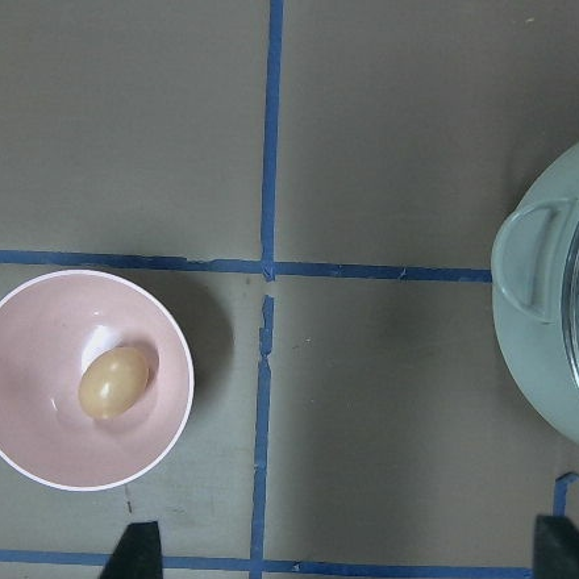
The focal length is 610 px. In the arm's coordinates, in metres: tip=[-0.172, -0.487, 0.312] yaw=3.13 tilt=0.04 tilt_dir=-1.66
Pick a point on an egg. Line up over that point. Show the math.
Egg: pixel (112, 384)
Going straight down, the gripper lands at: (310, 362)
Gap right in the image ≈ -0.143 m
Gap up in the image ≈ -0.009 m
Image right, in the arm's axes = (cos(yaw), sin(yaw)) = (cos(3.13), sin(3.13)) = (-1.000, 0.012)
Image up, in the arm's axes = (-sin(yaw), cos(yaw)) = (-0.012, -1.000)
Move = gap right × image right + gap up × image up = -0.143 × (-1.000, 0.012) + (-0.009) × (-0.012, -1.000) = (0.143, 0.007) m
Target = tip + move = (-0.172, -0.487) + (0.143, 0.007) = (-0.029, -0.480) m
Length of the move = √(0.143² + 0.007²) = 0.143 m
Lined up before moving (within 0.02 m)? 0.143 ≥ 0.02, so no
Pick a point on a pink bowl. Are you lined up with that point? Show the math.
Pink bowl: pixel (38, 341)
Going straight down, the gripper lands at: (310, 362)
Gap right in the image ≈ -0.203 m
Gap up in the image ≈ 0.022 m
Image right, in the arm's axes = (cos(yaw), sin(yaw)) = (cos(3.13), sin(3.13)) = (-1.000, 0.012)
Image up, in the arm's axes = (-sin(yaw), cos(yaw)) = (-0.012, -1.000)
Move = gap right × image right + gap up × image up = -0.203 × (-1.000, 0.012) + 0.022 × (-0.012, -1.000) = (0.203, -0.024) m
Target = tip + move = (-0.172, -0.487) + (0.203, -0.024) = (0.031, -0.511) m
Length of the move = √(0.203² + (-0.024)²) = 0.204 m
Lined up (within 0.02 m)? 0.204 ≥ 0.02, so no
